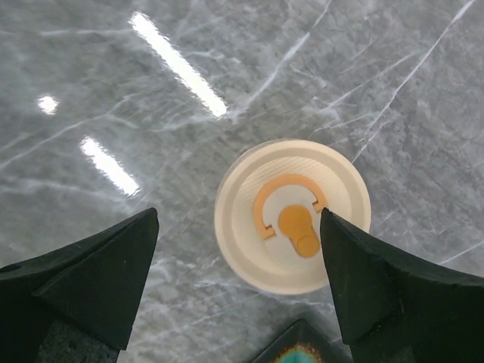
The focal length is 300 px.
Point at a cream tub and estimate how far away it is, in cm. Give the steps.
Pixel: (333, 189)
Edges: (244, 280), (333, 150)
Apparent span = √((333 - 244)² + (280 - 150)²) = 158 px
Physical span ≈ 11.5 cm
Depth = focal length × physical span / apparent span = 300 × 11.5 / 158 = 21.8 cm
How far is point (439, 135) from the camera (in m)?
0.281
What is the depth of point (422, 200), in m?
0.290
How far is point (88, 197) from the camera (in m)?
0.270
